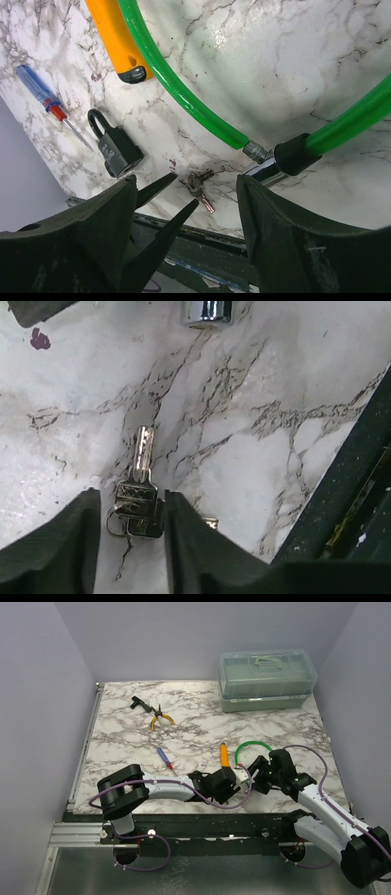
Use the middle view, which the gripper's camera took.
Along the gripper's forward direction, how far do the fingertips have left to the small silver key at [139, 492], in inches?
0.4
